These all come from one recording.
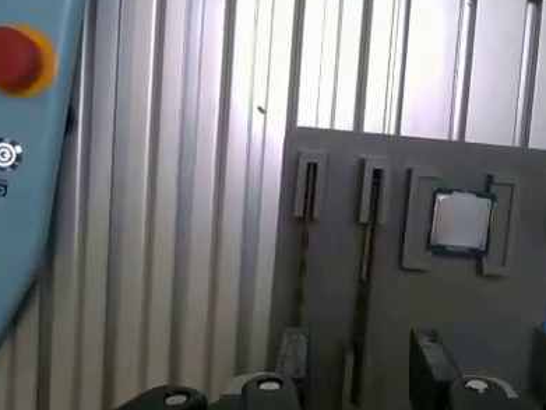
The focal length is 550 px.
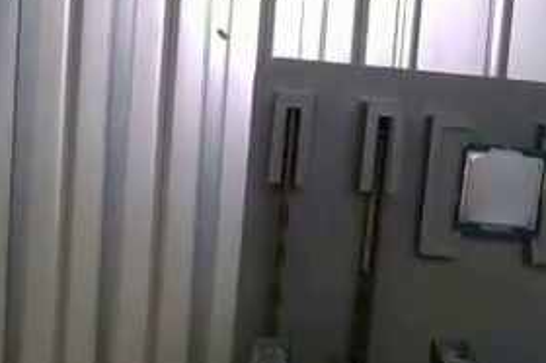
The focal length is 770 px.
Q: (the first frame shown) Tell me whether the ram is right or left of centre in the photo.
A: right
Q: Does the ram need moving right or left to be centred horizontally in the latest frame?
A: left
